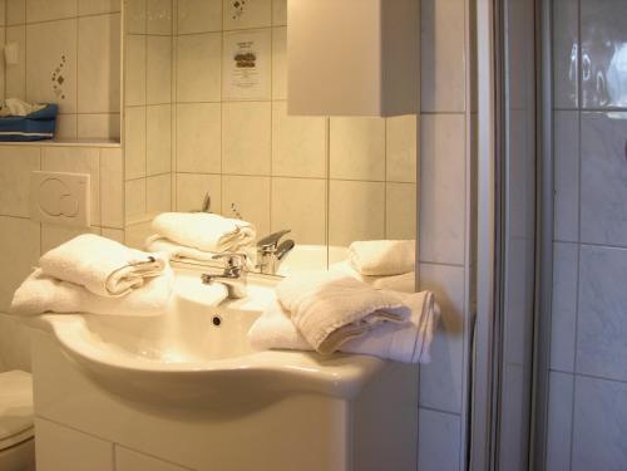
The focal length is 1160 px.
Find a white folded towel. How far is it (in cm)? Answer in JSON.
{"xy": [369, 344], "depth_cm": 198.8}
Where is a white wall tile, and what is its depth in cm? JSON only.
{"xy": [443, 189], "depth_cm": 217.2}
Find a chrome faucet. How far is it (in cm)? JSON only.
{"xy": [231, 275], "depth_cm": 237.2}
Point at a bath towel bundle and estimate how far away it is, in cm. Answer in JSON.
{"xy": [346, 318], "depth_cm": 195.4}
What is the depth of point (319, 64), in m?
2.080
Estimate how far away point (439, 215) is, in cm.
218.3
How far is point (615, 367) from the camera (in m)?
2.088
